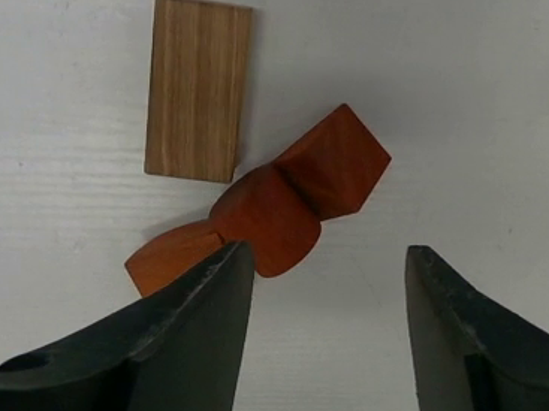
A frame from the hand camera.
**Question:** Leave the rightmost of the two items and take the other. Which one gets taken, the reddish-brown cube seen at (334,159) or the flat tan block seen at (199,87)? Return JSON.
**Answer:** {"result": "the flat tan block"}

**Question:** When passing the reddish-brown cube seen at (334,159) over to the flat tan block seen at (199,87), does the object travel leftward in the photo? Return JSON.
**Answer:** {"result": "yes"}

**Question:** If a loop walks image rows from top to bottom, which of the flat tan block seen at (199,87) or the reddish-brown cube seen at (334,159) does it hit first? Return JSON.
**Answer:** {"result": "the flat tan block"}

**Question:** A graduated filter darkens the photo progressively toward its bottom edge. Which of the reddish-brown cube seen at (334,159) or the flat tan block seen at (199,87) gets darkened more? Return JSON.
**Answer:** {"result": "the reddish-brown cube"}

